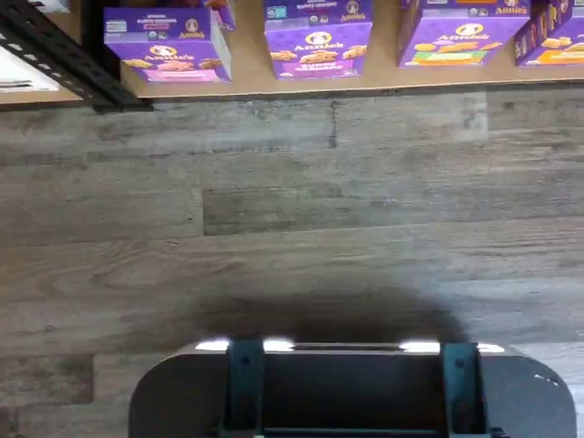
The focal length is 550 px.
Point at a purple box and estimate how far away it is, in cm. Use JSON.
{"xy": [317, 36], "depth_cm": 73.2}
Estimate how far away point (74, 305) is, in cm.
96.7
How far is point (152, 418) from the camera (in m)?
0.62
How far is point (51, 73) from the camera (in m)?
0.78
